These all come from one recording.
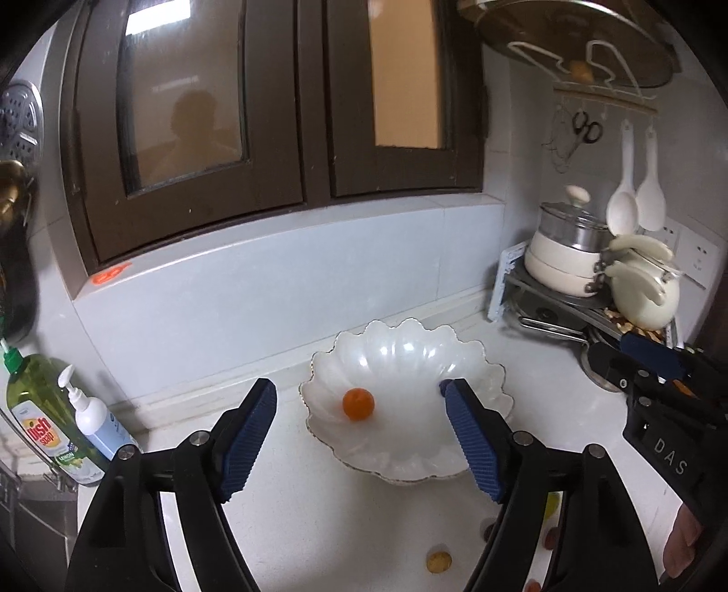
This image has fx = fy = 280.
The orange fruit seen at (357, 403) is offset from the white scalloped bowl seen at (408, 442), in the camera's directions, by 68 mm to the left, 50 mm up and 25 mm forward.
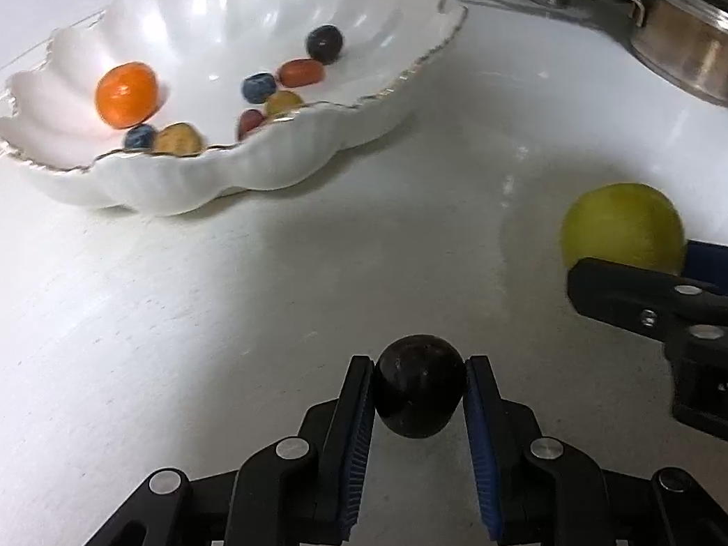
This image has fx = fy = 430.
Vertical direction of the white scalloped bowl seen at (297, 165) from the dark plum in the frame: up
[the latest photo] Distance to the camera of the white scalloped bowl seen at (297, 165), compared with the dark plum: farther.
